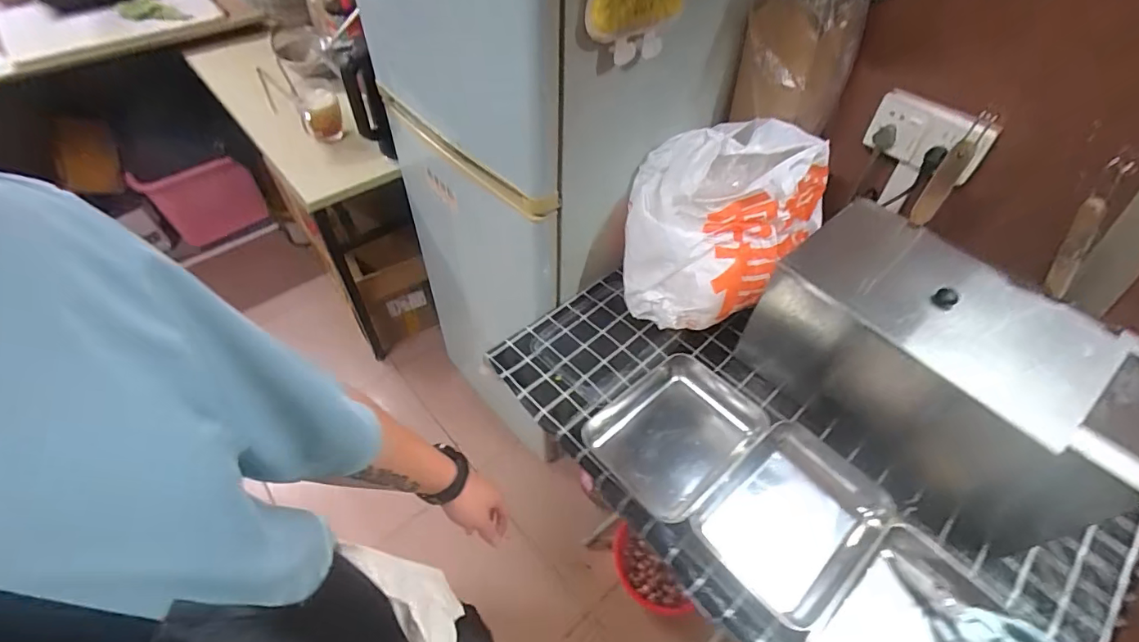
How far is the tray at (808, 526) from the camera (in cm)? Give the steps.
Endpoints: (854, 466), (740, 596)
Actual size ≈ 25.3 cm
Size in pixels = √((854 - 740)² + (596 - 466)²) = 173 px
Focal length ≈ 500 px
Depth = focal length · actual size / size in pixels = 500 · 25.3 / 173 = 73.1 cm
